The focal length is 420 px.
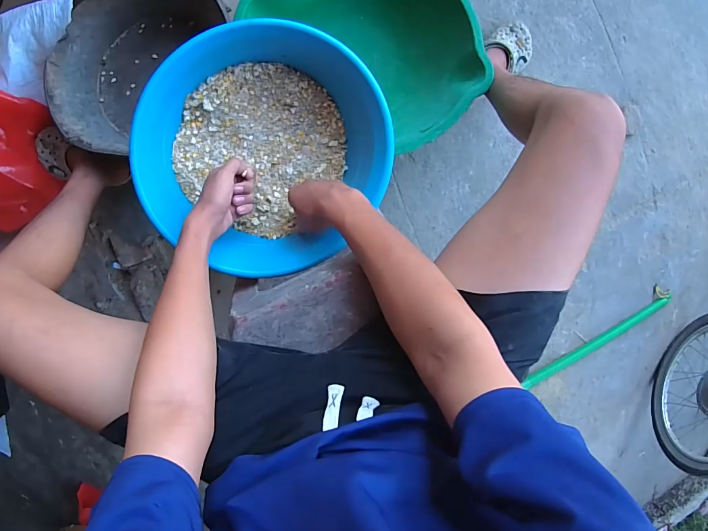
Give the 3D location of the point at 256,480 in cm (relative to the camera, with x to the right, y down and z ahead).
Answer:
(-8.8, 20.1, 34.4)

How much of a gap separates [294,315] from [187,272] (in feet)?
0.498

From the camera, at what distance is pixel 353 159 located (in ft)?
2.267

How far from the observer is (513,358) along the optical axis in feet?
1.380

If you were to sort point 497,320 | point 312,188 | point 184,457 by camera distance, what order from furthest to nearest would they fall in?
point 312,188
point 497,320
point 184,457

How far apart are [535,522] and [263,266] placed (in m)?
0.509

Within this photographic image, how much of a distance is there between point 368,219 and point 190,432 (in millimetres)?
299

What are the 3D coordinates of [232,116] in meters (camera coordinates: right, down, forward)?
(-0.197, -0.253, 0.644)

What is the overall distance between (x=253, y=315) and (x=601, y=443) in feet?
4.615

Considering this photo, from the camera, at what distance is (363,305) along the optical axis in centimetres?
53.3

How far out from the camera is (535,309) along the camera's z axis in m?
0.409

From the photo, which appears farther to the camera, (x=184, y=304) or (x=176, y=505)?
(x=184, y=304)

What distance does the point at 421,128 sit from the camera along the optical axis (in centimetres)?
75.9

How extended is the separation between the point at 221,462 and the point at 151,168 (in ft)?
1.453

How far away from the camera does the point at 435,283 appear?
0.392 metres

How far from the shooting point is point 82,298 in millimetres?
933

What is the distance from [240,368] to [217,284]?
57.1 cm

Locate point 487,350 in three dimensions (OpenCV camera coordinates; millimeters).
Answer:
(116, 72, 342)

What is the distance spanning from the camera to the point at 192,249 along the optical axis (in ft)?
1.555

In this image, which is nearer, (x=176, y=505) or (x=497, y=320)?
(x=176, y=505)

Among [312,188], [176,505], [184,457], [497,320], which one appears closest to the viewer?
[176,505]

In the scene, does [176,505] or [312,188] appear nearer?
[176,505]

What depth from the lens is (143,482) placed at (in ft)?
0.800
